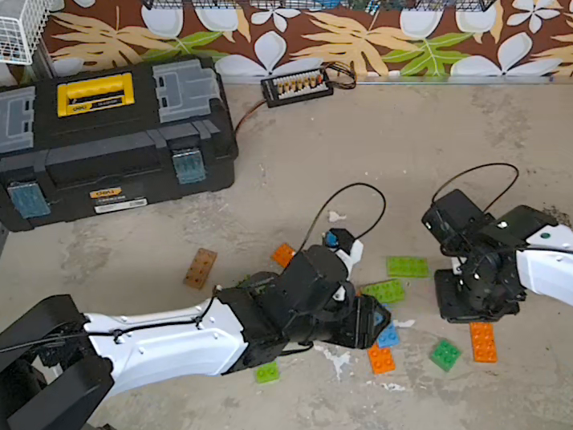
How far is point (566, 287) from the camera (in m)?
0.566
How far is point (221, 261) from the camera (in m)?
0.983
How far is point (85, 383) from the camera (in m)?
0.436
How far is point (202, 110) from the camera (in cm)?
94.9
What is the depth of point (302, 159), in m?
1.121
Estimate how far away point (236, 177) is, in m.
1.069
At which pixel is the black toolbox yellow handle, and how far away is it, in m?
(63, 147), 0.904 m
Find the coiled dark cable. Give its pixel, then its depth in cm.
(323, 66), 123.8 cm
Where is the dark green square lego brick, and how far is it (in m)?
(444, 354), 0.863 m
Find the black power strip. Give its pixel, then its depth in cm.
(314, 84), 120.7 cm
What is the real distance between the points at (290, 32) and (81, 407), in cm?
86.6
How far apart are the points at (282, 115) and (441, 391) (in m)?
0.580
